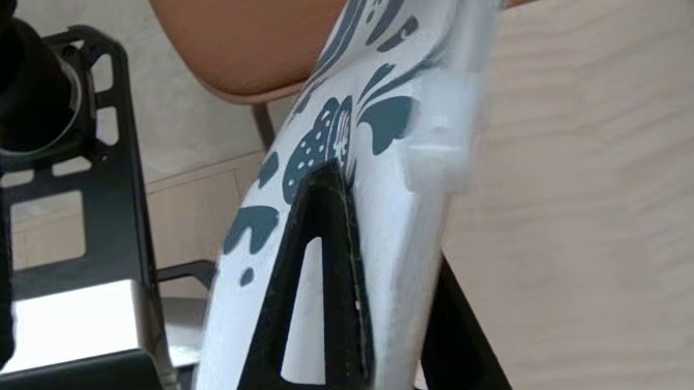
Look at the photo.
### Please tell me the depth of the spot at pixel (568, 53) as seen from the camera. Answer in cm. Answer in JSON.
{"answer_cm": 31.8}

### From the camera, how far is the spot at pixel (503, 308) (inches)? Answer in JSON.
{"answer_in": 11.7}

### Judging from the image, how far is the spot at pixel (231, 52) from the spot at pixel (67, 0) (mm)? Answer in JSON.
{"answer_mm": 1027}

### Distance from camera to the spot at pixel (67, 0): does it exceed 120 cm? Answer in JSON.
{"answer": true}

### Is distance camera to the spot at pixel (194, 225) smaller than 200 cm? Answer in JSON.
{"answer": true}

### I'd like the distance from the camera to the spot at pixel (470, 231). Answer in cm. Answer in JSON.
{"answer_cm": 30.7}

